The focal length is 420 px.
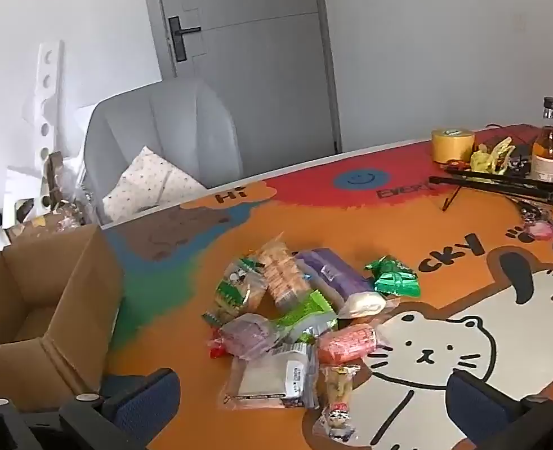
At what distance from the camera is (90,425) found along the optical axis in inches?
2.79

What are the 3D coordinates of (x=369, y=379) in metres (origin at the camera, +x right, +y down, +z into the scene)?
(0.077, 0.129, 0.330)

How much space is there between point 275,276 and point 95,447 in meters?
0.35

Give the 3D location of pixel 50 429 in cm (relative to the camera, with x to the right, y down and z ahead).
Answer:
(-4.9, 4.1, 7.2)

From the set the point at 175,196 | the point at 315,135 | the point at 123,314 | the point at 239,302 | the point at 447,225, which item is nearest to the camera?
the point at 239,302

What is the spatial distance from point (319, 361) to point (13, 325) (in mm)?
390

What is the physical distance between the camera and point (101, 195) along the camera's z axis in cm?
117.1

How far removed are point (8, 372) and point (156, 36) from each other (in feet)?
6.32

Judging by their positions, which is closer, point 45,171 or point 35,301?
point 35,301

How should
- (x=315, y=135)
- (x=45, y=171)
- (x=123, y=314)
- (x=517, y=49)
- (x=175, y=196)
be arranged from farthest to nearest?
1. (x=315, y=135)
2. (x=45, y=171)
3. (x=175, y=196)
4. (x=517, y=49)
5. (x=123, y=314)

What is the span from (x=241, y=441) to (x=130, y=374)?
14.7 cm

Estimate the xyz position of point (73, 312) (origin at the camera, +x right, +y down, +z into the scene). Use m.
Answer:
(-0.186, 0.074, 0.345)

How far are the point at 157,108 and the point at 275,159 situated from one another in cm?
111.4

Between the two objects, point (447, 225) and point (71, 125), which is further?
point (71, 125)

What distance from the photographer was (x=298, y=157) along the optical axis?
2.35 metres

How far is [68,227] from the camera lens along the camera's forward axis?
1.79 meters

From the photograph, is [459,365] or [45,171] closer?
[459,365]

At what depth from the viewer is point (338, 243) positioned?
528mm

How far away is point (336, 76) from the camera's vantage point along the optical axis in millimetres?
2146

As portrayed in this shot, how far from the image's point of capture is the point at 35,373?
29.9 centimetres

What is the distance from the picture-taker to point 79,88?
72.82 inches

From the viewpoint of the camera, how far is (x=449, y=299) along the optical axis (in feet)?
1.31

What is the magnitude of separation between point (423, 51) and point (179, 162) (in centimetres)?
91.1
